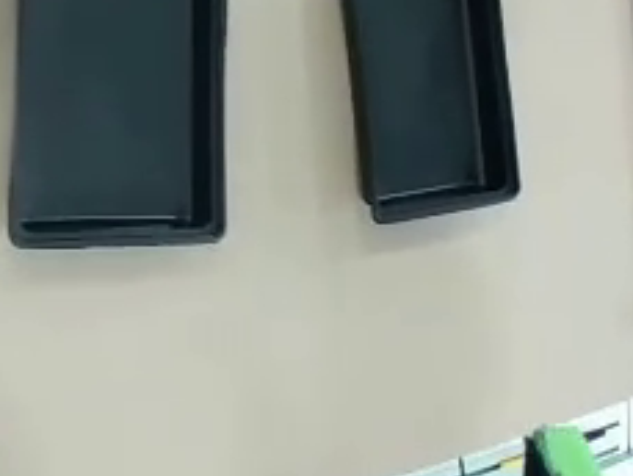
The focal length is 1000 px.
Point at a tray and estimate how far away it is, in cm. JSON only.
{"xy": [120, 142], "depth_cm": 62.2}
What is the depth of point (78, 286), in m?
0.61
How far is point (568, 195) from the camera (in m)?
0.81
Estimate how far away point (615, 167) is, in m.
0.83
